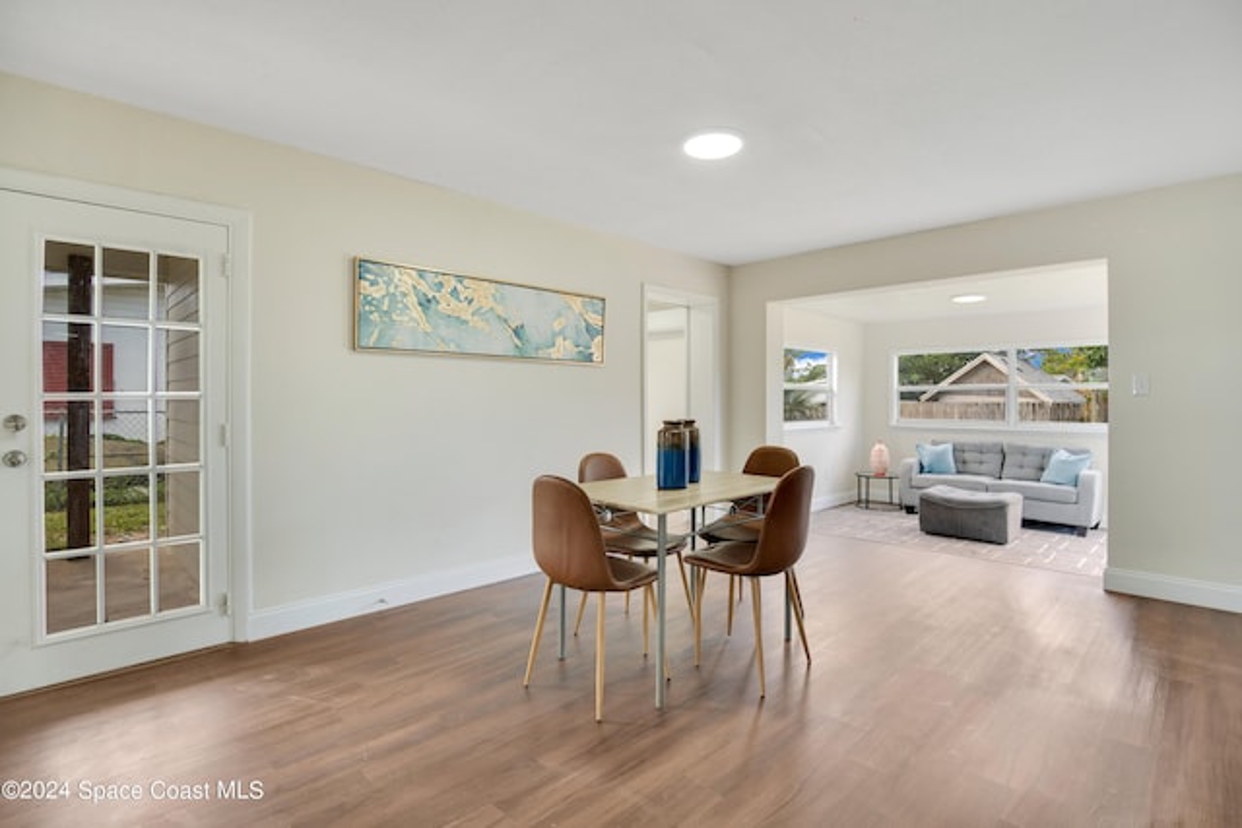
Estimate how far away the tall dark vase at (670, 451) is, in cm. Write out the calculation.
Edge pixels: (672, 420), (672, 490)
Real size ≈ 31.1 cm
Size in the image = 490 - 420 = 70 px
Focal length ≈ 620 px
Distance = focal length × real size / size in the image = 620 × 31.1 / 70 = 275.5 cm
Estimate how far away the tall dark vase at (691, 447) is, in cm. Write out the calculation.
Edge pixels: (690, 418), (696, 484)
Real size ≈ 30.2 cm
Size in the image = √((696 - 690)² + (484 - 418)²) = 66 px
Distance = focal length × real size / size in the image = 620 × 30.2 / 66 = 283.7 cm
